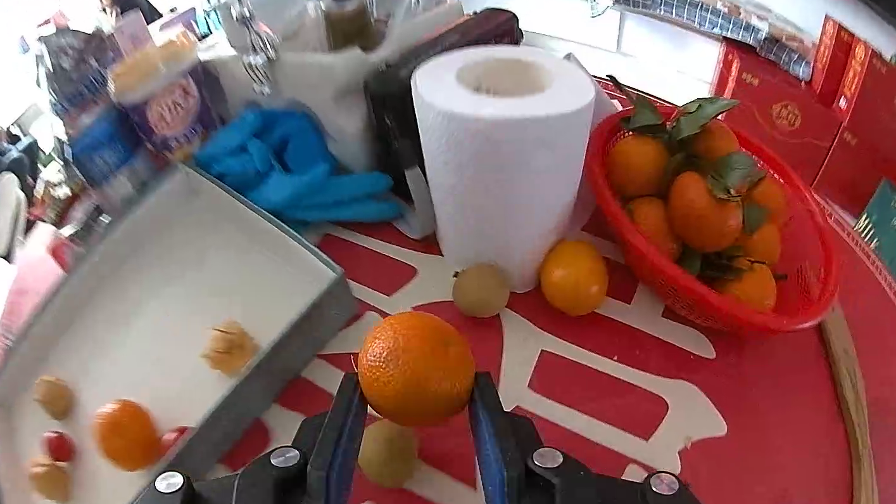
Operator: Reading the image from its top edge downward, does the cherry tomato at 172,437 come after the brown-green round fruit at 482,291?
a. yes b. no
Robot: a
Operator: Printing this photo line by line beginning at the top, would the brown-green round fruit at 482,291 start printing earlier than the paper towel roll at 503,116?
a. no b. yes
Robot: a
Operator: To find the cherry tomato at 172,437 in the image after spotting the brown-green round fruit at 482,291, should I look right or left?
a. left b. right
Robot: a
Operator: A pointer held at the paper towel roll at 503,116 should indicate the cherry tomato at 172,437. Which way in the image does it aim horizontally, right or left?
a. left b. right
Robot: a
